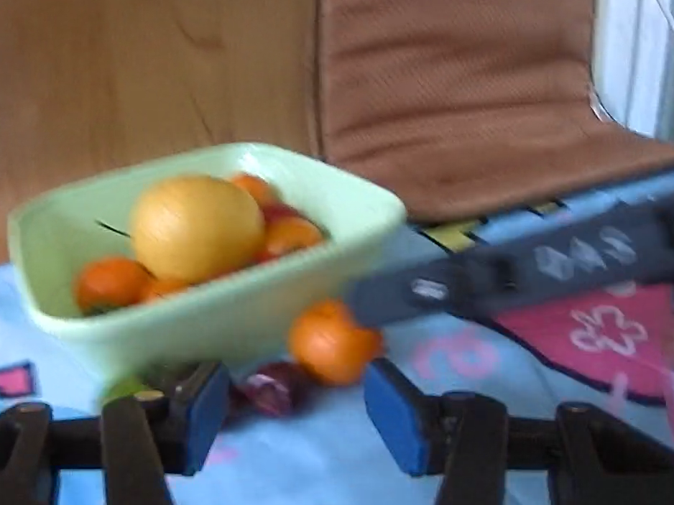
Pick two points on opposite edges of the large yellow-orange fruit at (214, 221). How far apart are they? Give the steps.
True size ≈ 6.7 cm
Opposite edges: (132, 244), (261, 209)
Size in pixels = √((261 − 132)² + (244 − 209)²) = 134 px
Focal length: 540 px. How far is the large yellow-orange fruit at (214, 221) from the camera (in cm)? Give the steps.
Distance from the camera = focal length × true size ÷ size in pixels = 540 × 6.7 ÷ 134 = 27.0 cm
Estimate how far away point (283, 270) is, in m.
0.200
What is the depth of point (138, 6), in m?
0.344
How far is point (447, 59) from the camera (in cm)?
45.8
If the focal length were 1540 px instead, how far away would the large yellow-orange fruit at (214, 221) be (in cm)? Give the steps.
Distance from the camera = focal length × true size ÷ size in pixels = 1540 × 6.7 ÷ 134 = 77.0 cm
